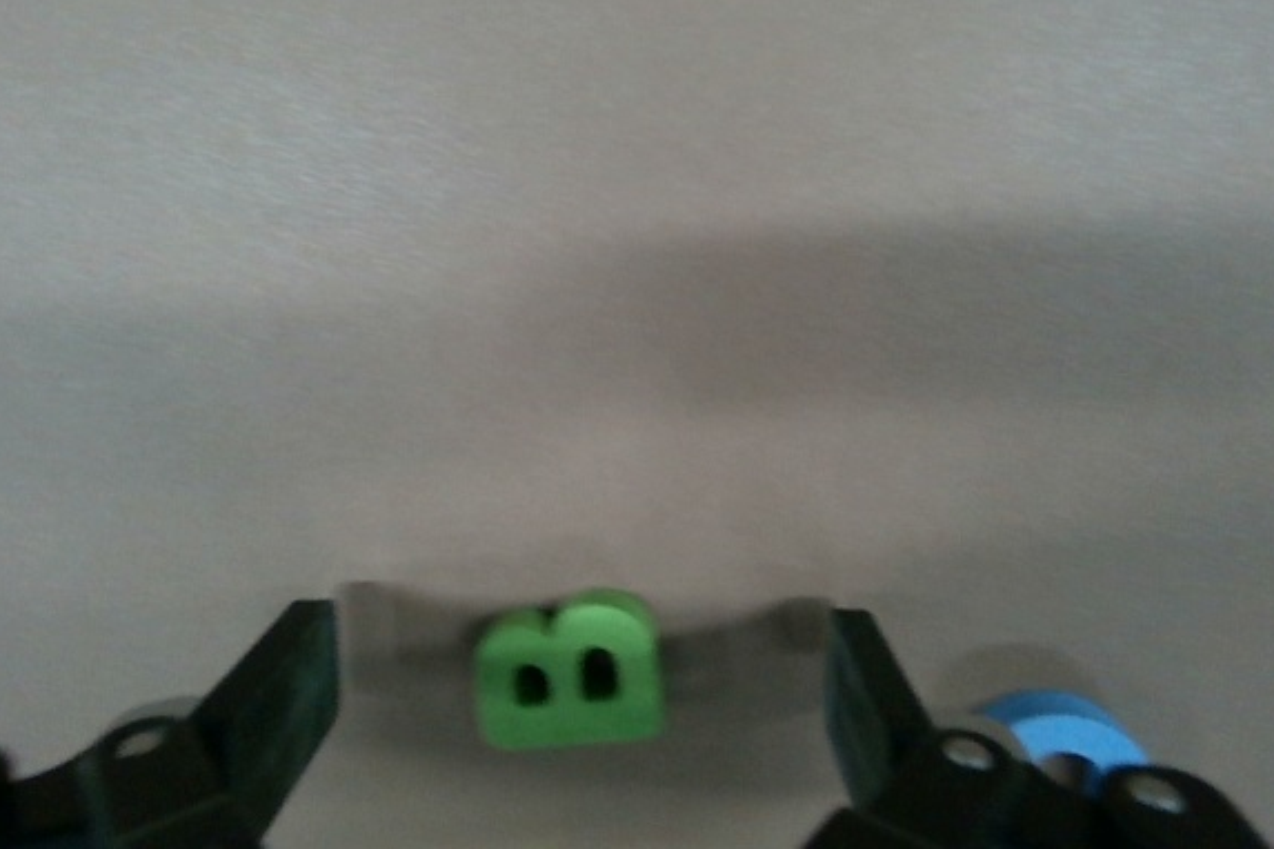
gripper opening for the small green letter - 0.03 meters
